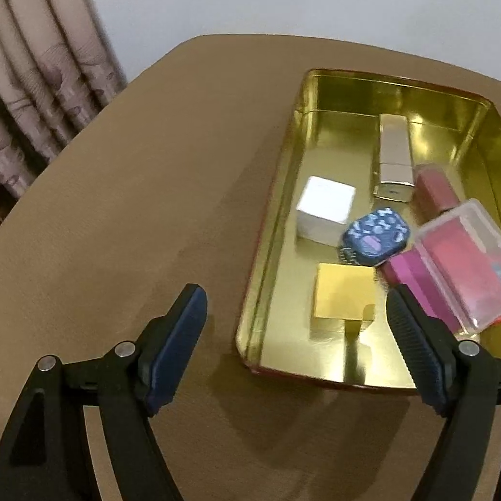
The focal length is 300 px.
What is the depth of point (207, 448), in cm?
12.8
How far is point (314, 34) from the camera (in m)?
0.408
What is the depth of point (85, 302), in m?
0.182
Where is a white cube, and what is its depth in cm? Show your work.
Position in the image: (326, 201)
Opposite edges: (315, 240), (332, 181)
Size in the image = sqrt((332 - 315)^2 + (240 - 181)^2) = 61 px
True size ≈ 3.9 cm
Distance from the camera = focal length * true size / size in the image = 300 * 3.9 / 61 = 19.2 cm
